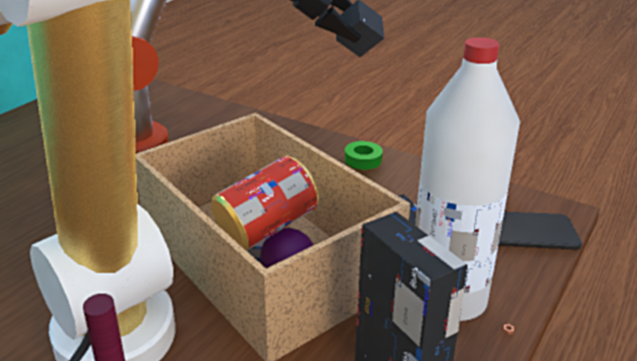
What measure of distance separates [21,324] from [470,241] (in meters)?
0.513

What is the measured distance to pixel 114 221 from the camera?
551mm

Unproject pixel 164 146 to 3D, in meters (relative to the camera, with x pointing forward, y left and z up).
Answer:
(0.817, 0.207, 0.046)

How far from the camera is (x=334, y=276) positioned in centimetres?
67.7

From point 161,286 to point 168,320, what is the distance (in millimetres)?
48

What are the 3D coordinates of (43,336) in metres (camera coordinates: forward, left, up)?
(0.684, 0.312, -0.179)

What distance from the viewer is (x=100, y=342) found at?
345 mm

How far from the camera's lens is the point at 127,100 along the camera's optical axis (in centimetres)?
48.8

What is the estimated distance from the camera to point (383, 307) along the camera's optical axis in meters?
0.594

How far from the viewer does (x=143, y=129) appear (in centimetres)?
99.7

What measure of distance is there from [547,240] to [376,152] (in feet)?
0.933

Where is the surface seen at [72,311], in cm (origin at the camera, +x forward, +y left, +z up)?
(56.7, 23.1, -12.4)

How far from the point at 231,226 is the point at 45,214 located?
353 mm

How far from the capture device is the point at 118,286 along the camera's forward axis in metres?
0.597

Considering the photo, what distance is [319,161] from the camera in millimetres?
809

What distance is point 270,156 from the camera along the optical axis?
901 mm
